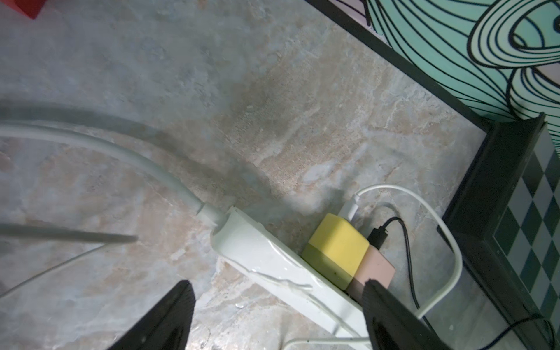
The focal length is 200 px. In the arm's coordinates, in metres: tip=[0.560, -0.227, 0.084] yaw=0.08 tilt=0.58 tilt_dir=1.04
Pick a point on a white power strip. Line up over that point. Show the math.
White power strip: pixel (251, 249)
Going straight down, the gripper lands at: (260, 264)
Error right in the image ≈ -0.005 m
Error up in the image ≈ 0.009 m
Image right, in the arm's axes = (cos(yaw), sin(yaw)) = (cos(0.08), sin(0.08)) = (0.997, 0.080)
Image up, in the arm's axes = (-sin(yaw), cos(yaw)) = (-0.080, 0.997)
Move = error right × image right + error up × image up = -0.005 × (0.997, 0.080) + 0.009 × (-0.080, 0.997) = (-0.006, 0.009) m
Goal = tip + move = (0.560, -0.227) + (-0.006, 0.009) = (0.554, -0.218) m
Distance to move = √((-0.006)² + 0.009²) = 0.011 m
Lined up before moving (within 0.02 m)? 0.011 < 0.02, so yes
